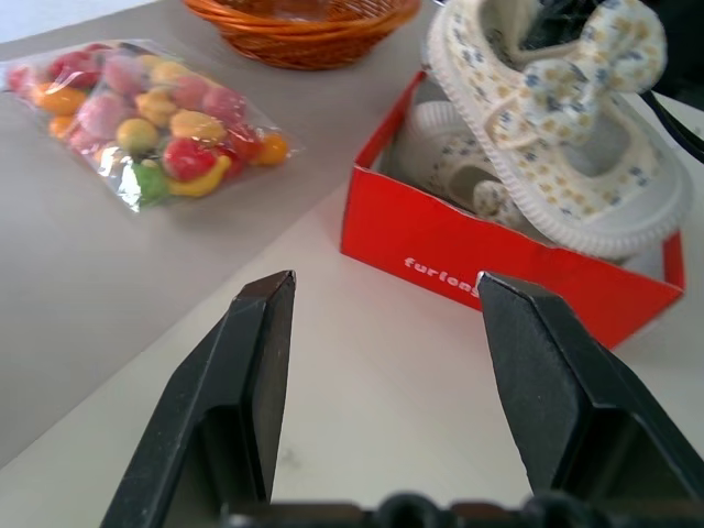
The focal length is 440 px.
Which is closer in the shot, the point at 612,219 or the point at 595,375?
the point at 595,375

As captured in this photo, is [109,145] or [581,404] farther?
[109,145]

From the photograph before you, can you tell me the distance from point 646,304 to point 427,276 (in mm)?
119

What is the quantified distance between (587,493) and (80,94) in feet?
1.268

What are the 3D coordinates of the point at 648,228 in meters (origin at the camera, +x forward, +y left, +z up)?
(0.205, -0.142, 0.019)

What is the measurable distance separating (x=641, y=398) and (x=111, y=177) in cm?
32.6

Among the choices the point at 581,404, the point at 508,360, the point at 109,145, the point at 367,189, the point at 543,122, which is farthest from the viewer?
the point at 109,145

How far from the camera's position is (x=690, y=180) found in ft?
0.705

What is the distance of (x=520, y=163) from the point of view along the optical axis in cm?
21.5

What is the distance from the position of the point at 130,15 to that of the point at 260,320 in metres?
0.548

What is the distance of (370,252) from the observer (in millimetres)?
287

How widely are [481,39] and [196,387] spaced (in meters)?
0.210

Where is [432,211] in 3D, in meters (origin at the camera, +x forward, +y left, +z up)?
(0.237, -0.044, 0.030)

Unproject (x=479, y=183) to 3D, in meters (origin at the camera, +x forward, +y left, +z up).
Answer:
(0.278, -0.081, 0.054)

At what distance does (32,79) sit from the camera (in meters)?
0.312

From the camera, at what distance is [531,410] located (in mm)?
75

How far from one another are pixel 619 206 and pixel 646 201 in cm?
1.2

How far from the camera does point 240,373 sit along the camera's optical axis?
63mm

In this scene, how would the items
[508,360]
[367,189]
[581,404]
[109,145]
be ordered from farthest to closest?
[109,145] > [367,189] > [508,360] > [581,404]

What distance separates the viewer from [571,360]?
2.53 inches

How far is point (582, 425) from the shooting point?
0.061 metres

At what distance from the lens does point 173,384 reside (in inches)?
2.54

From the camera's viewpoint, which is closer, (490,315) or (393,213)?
(490,315)
